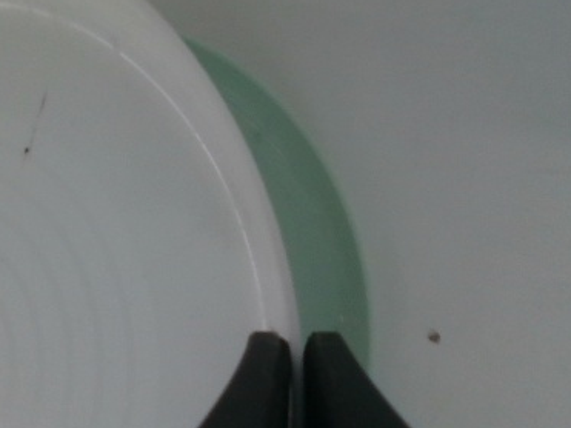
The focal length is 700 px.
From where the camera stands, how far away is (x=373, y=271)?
0.20 meters

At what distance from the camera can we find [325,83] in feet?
0.68

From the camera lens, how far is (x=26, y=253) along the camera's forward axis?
14.7 cm

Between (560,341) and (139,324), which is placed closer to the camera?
(139,324)

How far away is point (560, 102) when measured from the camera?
0.19 metres

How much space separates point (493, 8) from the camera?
19.9cm

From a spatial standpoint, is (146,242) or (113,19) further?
(113,19)

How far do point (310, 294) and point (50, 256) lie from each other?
3.03 inches

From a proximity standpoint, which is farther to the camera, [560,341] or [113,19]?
[113,19]

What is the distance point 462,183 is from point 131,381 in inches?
4.13

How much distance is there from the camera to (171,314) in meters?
0.14

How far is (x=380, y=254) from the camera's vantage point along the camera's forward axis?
0.653ft

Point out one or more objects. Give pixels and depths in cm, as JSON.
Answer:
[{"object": "green bowl", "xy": [316, 211], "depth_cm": 19.8}]

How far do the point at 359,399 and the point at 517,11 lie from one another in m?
0.14

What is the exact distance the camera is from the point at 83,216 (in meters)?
0.14

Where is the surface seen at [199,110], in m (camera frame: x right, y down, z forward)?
(-0.026, -0.032, 0.210)

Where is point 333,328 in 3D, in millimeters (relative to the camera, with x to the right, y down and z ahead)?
(13, 32, 196)

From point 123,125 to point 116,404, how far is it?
2.30 inches
